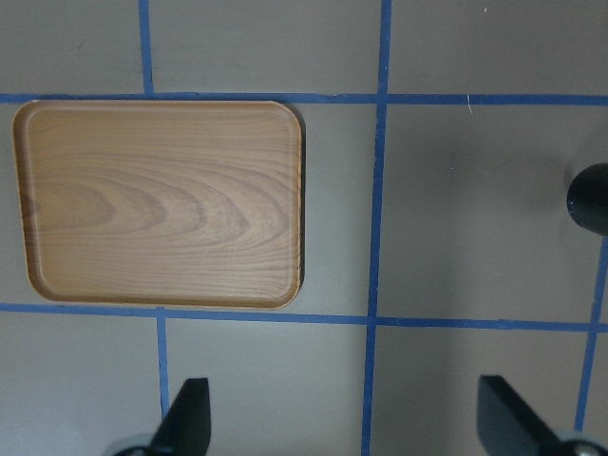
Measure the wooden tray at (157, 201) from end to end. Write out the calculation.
Physical size ≈ 31.1 cm
Edges: (21, 204), (300, 204)
Size in the image = 300 − 21 = 279 px
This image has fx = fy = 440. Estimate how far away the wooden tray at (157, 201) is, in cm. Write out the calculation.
Distance from the camera = focal length × physical size ÷ size in the image = 440 × 31.1 ÷ 279 = 49.0 cm
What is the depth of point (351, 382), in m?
0.510
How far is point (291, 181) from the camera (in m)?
0.466
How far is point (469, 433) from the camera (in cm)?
51.4
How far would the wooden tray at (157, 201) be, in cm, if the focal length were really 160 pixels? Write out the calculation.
Distance from the camera = focal length × physical size ÷ size in the image = 160 × 31.1 ÷ 279 = 17.8 cm
